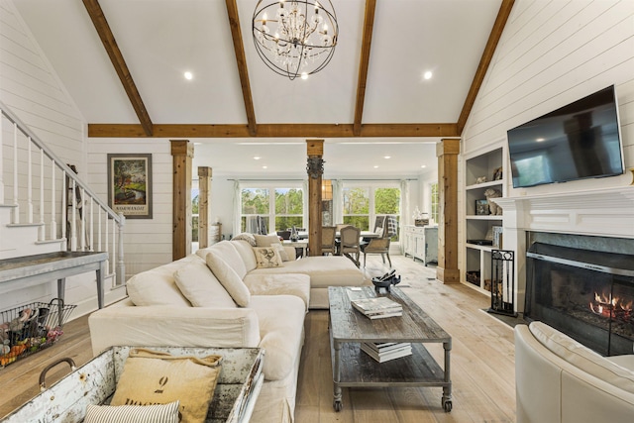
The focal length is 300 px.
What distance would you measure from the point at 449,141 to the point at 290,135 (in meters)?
2.56

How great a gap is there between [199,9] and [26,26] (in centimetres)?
221

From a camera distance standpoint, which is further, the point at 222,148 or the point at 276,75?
the point at 222,148

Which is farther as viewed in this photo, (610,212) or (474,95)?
(474,95)

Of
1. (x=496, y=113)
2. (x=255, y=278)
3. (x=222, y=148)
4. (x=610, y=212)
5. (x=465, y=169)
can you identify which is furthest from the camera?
(x=222, y=148)

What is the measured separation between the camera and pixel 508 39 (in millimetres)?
3662

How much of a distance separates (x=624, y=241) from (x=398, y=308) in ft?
6.00

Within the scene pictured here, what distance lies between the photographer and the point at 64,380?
1.15m

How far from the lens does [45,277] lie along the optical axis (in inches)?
97.0

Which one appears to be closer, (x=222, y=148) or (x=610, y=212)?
(x=610, y=212)

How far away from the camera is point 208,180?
7562 mm

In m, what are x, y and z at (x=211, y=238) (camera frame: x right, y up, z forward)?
(-2.78, -0.71, 7.89)

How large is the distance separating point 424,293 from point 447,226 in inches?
48.9

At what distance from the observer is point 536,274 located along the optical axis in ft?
10.2

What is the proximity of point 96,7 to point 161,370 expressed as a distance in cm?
417

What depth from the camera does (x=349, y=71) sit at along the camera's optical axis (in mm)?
4098

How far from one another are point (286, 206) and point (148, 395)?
7653 millimetres

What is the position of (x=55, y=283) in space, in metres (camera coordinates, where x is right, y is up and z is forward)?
(-2.76, -0.76, 3.17)

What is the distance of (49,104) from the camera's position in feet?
13.2

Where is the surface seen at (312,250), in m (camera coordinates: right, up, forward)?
(-0.07, -0.64, 4.97)

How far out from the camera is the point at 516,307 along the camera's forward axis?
3352 mm

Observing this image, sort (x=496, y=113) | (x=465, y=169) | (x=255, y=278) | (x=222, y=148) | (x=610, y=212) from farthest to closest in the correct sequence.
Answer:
1. (x=222, y=148)
2. (x=465, y=169)
3. (x=496, y=113)
4. (x=255, y=278)
5. (x=610, y=212)

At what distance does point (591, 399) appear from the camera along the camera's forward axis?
2.94 ft
